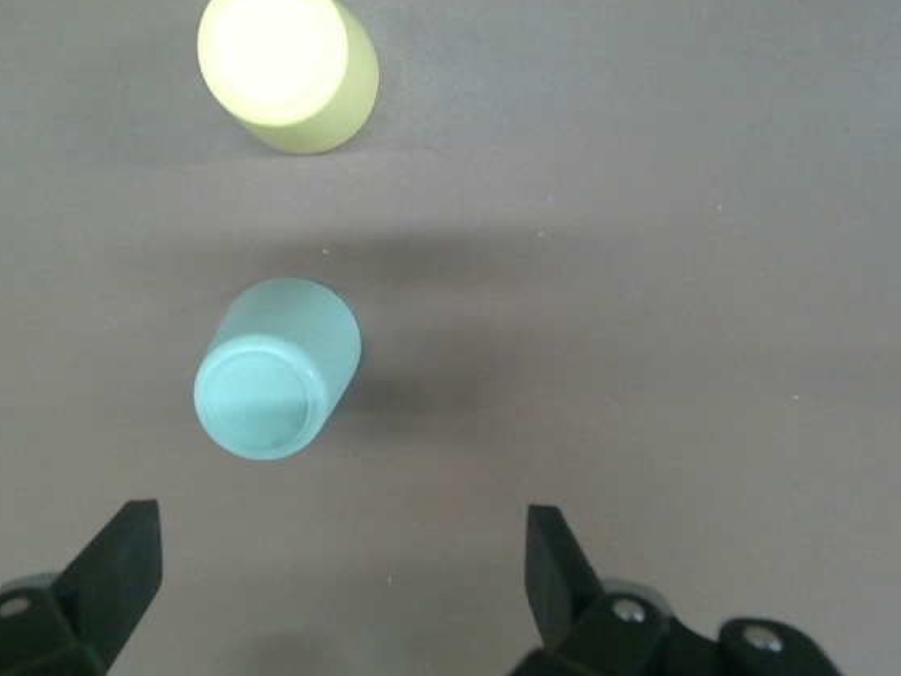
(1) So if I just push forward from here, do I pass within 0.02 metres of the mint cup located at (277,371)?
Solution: nope
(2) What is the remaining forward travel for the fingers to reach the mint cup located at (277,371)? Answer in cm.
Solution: Approx. 9.4 centimetres.
